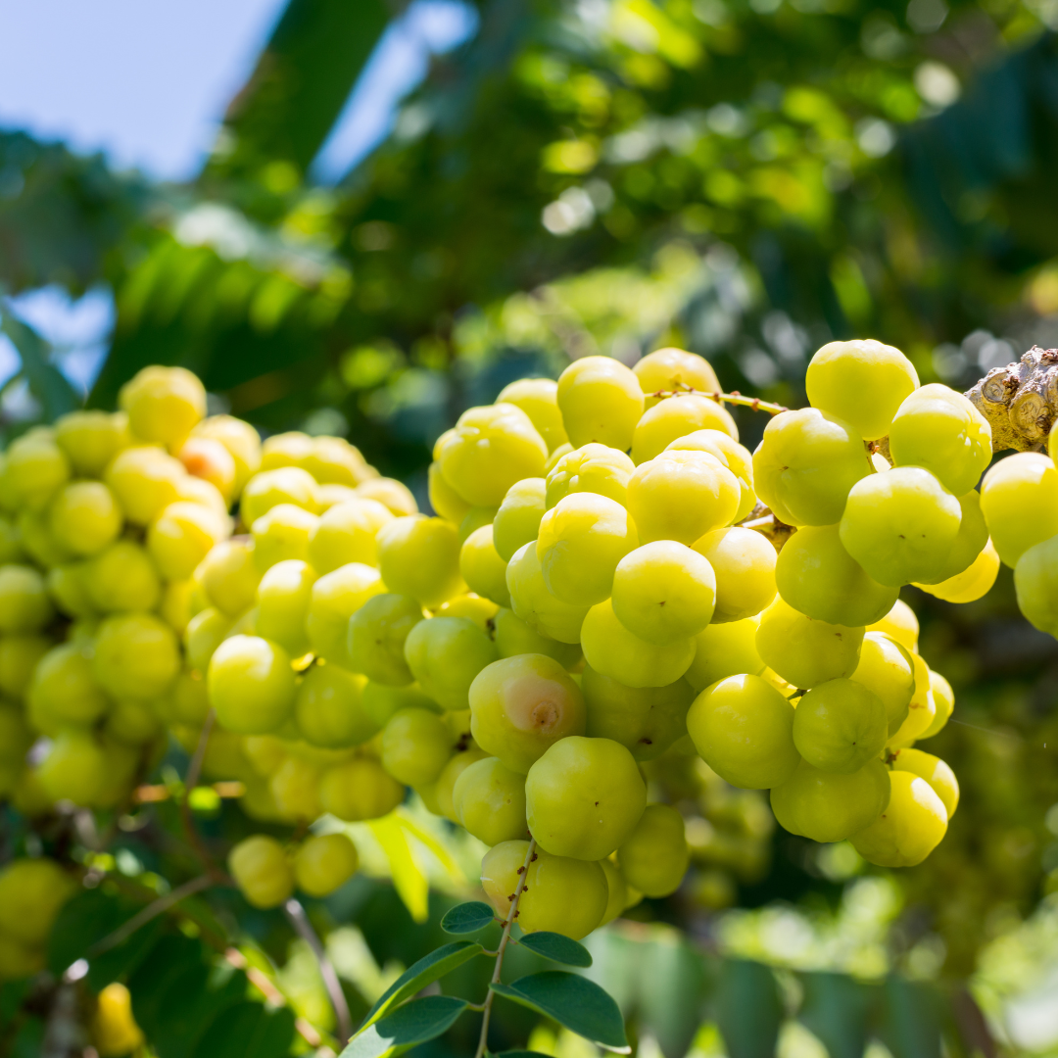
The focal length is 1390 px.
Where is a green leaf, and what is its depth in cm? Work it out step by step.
Pixel: (571, 1005)
Edges: (490, 985), (631, 1047)
Apparent size = sqrt((631 - 490)**2 + (1047 - 985)**2) = 154 px
True size ~ 2.3 cm
Distance from the camera = focal length * true size / apparent size = 1390 * 2.3 / 154 = 20.8 cm
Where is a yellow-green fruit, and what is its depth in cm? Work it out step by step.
Pixel: (546, 889)
Edges: (481, 867), (605, 910)
Apparent size = sqrt((605 - 481)**2 + (910 - 867)**2) = 131 px
True size ~ 2.0 cm
Distance from the camera = focal length * true size / apparent size = 1390 * 2.0 / 131 = 21.2 cm
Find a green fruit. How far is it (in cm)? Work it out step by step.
Pixel: (584, 796)
Edges: (550, 851), (618, 743)
Apparent size = sqrt((618 - 550)**2 + (851 - 743)**2) = 128 px
True size ~ 1.9 cm
Distance from the camera = focal length * true size / apparent size = 1390 * 1.9 / 128 = 20.6 cm
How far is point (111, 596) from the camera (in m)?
0.300
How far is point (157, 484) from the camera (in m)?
0.308
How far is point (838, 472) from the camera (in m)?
0.197
